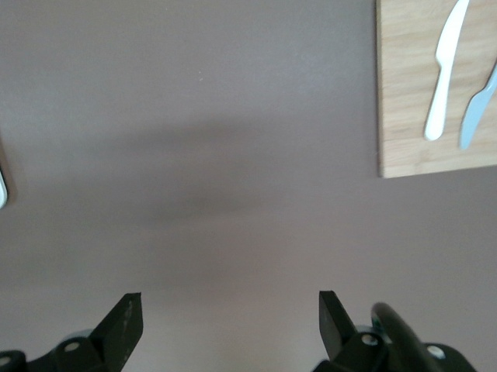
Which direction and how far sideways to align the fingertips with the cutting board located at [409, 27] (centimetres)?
21.4 cm right.
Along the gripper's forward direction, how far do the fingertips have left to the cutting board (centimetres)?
Approx. 23.9 cm.
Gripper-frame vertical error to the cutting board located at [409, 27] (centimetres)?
23.6 cm up.
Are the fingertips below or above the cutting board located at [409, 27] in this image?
Below.
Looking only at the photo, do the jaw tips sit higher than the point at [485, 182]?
No.
